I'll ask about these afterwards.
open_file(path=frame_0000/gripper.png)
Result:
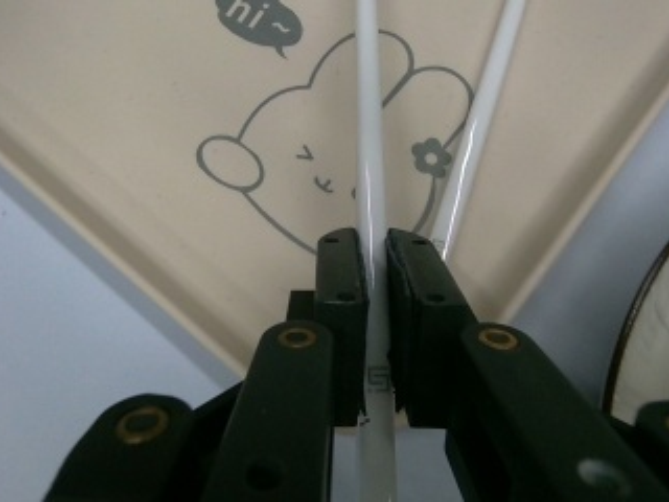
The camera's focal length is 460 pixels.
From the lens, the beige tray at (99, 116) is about 0.138 m away.
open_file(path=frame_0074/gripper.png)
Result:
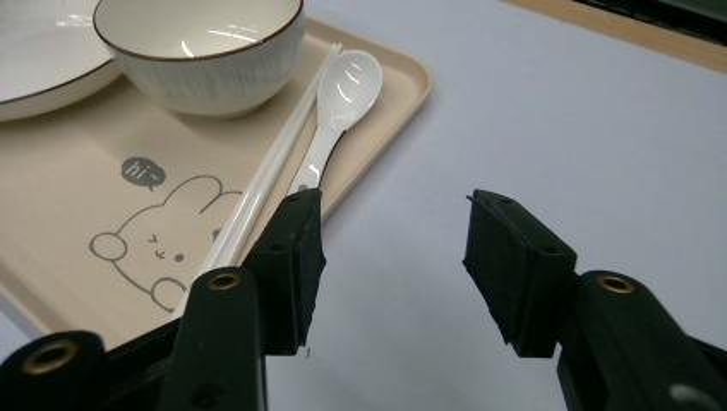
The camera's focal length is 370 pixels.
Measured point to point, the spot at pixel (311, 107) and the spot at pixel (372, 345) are 0.163 m apart.
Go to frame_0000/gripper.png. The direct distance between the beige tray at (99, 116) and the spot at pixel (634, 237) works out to 0.163 m.
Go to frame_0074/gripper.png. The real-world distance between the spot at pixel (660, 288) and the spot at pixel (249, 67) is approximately 0.244 m.
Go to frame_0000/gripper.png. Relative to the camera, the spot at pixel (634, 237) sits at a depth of 0.129 m.
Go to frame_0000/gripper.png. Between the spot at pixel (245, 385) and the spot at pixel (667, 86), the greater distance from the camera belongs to the spot at pixel (667, 86).
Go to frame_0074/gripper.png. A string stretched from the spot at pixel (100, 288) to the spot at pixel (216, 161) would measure 0.091 m.
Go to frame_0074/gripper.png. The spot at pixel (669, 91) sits 0.283 m from the camera.
